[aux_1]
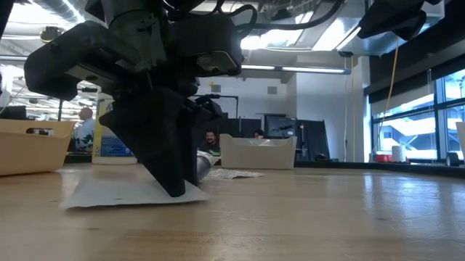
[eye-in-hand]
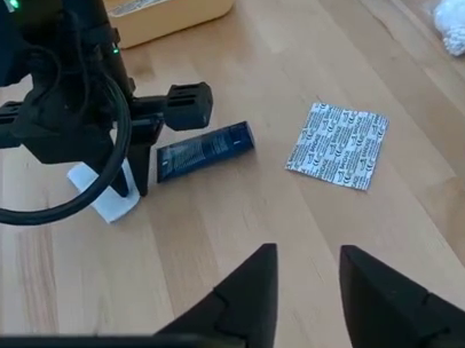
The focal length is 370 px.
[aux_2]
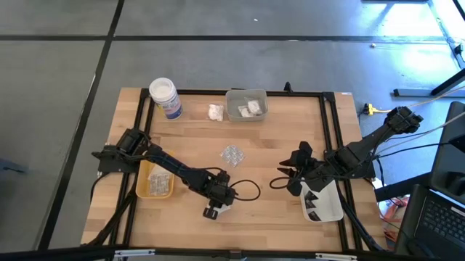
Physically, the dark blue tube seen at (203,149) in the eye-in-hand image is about 4.0 in in length.
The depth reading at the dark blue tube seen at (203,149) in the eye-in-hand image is 14.4 in.
